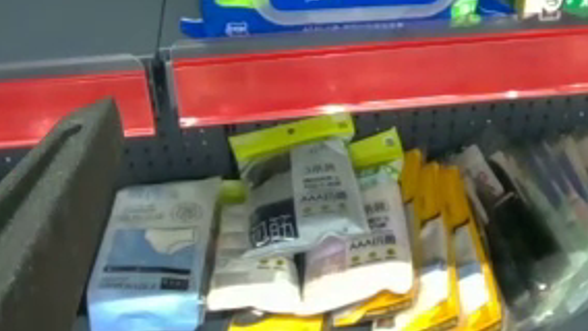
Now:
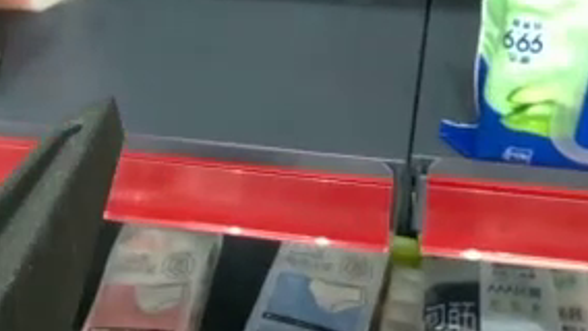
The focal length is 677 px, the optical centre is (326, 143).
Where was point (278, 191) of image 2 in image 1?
[49, 97]
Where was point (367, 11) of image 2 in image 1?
out of view
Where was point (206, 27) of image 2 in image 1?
out of view
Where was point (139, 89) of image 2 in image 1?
out of view
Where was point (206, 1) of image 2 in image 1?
out of view
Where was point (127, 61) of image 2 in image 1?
out of view
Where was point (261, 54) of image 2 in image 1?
out of view
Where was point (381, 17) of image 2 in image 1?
out of view
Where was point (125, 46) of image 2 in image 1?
out of view
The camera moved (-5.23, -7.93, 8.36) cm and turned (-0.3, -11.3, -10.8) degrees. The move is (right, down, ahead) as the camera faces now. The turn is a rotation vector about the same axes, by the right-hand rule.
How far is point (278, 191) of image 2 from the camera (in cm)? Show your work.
In image 1: (49, 97)
Lens distortion: small
Without the rotation = (49, 97) rotated by (0.3, 11.3, 10.8) degrees = (207, 60)
Shift in y = 60 - 191 = -131 px
Pixels from centre = 60 - 143 = -83 px
Depth = (focal length * move down - pixels from centre * move ahead) / shift = (677 * (-7.93) - (-83) * 8.36) / (-131) = (-5368.61 - (-693.88)) / (-131) = -4674.73 / (-131) = 35.7 cm
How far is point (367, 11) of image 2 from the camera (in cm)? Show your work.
In image 1: out of view, so can't triangulate
Depth ~ 43.9 cm
